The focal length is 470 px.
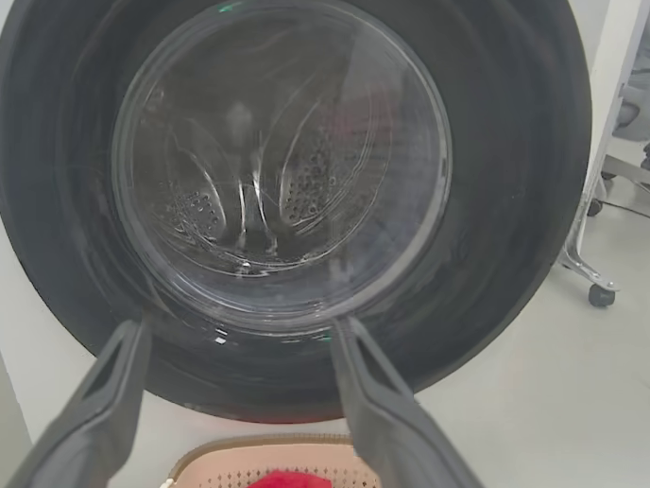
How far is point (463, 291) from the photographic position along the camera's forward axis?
464mm

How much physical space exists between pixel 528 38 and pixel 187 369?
1.315 feet

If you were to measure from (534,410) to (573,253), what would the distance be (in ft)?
1.845

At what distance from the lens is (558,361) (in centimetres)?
99.0

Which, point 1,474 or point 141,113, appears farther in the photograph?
point 1,474

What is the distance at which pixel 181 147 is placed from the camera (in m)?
0.427

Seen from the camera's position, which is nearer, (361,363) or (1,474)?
(361,363)

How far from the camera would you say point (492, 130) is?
1.349 ft

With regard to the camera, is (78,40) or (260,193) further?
(260,193)

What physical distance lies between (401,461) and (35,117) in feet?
1.228

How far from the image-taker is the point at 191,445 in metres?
0.529

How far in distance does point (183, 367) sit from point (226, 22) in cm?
32.0

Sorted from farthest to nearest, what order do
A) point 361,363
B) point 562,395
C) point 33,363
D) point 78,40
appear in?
point 562,395, point 33,363, point 78,40, point 361,363

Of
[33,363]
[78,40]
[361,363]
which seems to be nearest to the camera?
[361,363]

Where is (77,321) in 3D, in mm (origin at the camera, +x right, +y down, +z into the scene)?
(-229, 74, 399)

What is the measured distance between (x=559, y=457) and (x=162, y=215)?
0.697m

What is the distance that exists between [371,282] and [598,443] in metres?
0.563

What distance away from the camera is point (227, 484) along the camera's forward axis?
53.6 centimetres

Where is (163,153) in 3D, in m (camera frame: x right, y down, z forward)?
(-0.151, -0.085, 0.421)

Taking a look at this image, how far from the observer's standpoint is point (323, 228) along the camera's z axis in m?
0.497

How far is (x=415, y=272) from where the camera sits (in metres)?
0.466

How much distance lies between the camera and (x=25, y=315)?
414 mm

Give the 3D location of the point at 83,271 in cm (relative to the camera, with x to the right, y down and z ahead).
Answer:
(-21.8, 2.7, 39.0)
